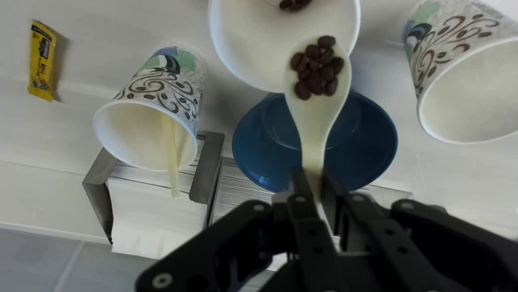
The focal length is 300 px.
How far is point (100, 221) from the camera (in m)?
0.381
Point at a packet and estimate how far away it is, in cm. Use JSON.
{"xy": [41, 60], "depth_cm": 32.8}
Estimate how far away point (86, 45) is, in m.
0.320
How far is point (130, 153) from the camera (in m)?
0.280
